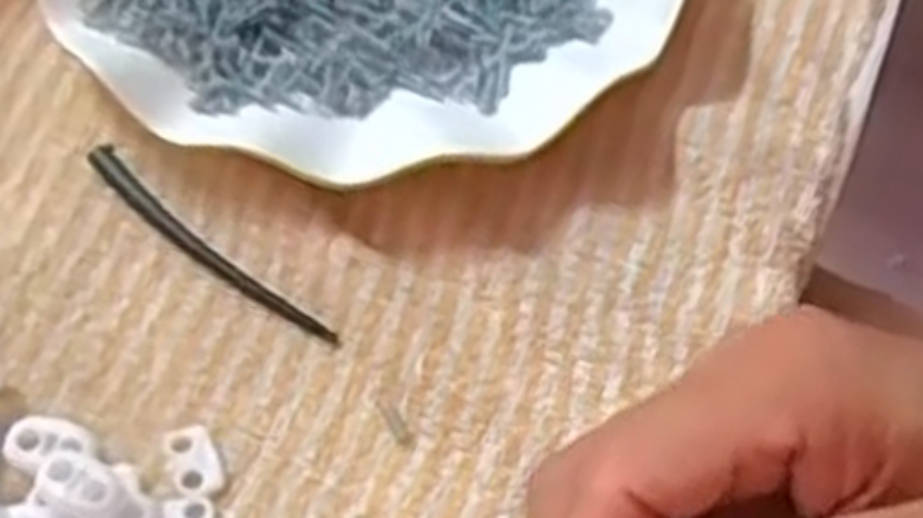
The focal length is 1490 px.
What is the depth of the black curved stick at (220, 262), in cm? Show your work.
Edge pixels: (92, 147), (333, 349)
Real size ≈ 8.2 cm
Apparent size = √((333 − 92)² + (349 − 147)²) = 314 px
Distance = focal length × real size ÷ apparent size = 1490 × 8.2 ÷ 314 = 38.9 cm
